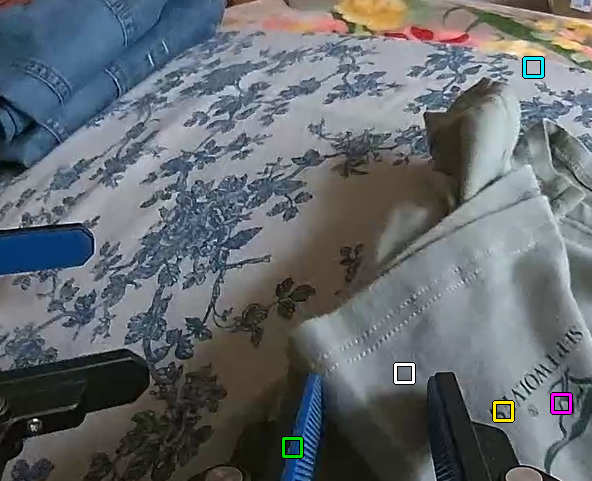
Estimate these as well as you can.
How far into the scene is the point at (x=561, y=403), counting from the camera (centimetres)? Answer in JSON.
{"value_cm": 10.8}
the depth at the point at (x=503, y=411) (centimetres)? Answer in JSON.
{"value_cm": 11.0}
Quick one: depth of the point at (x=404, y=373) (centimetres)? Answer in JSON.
{"value_cm": 11.9}
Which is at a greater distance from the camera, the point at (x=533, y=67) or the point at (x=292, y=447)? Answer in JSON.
{"value": "point at (x=533, y=67)"}
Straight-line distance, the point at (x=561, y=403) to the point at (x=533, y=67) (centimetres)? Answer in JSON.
{"value_cm": 22.2}
